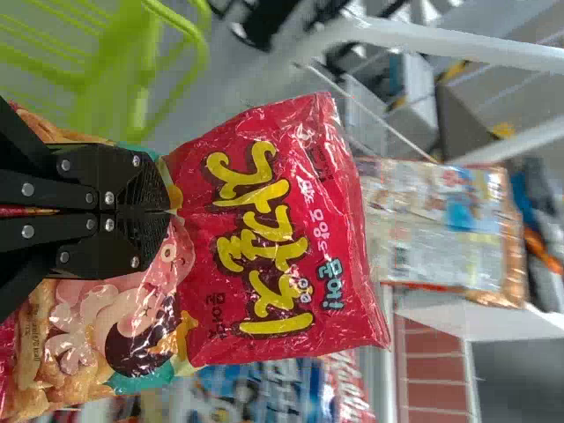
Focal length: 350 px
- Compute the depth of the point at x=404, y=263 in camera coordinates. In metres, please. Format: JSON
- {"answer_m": 0.35}
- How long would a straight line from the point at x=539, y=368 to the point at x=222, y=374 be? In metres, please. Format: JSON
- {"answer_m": 3.29}
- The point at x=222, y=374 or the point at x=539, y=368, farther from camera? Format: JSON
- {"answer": "point at x=539, y=368"}
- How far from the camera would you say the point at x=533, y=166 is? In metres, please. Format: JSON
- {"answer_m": 1.38}
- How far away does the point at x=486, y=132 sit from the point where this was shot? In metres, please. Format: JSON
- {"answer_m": 1.55}
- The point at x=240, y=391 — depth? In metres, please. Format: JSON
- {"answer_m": 0.38}
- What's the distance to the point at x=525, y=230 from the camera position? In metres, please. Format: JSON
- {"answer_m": 1.34}
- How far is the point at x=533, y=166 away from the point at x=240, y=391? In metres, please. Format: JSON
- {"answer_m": 1.50}
